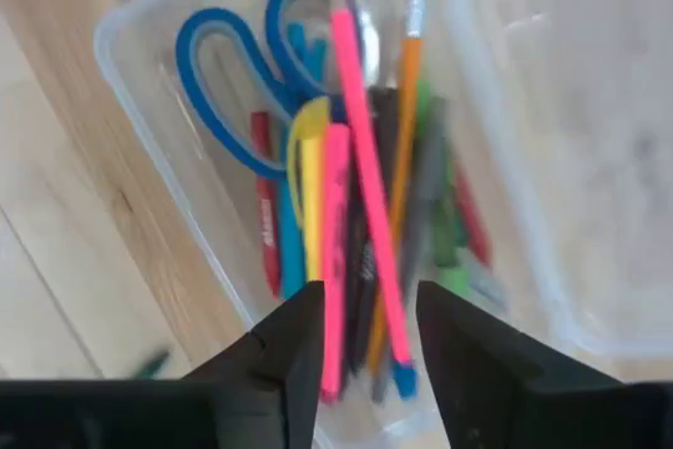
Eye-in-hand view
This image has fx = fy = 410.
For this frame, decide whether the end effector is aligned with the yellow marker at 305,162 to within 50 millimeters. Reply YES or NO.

YES

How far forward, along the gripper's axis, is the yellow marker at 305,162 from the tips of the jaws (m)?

0.055

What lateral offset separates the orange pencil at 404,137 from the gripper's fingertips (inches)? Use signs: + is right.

0.7

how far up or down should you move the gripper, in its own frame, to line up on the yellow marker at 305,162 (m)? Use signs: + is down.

-0.025

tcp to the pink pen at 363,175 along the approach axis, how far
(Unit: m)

0.055

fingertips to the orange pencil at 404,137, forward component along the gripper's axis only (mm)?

66

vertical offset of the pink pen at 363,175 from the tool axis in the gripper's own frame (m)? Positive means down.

-0.020

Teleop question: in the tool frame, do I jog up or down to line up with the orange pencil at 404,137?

up

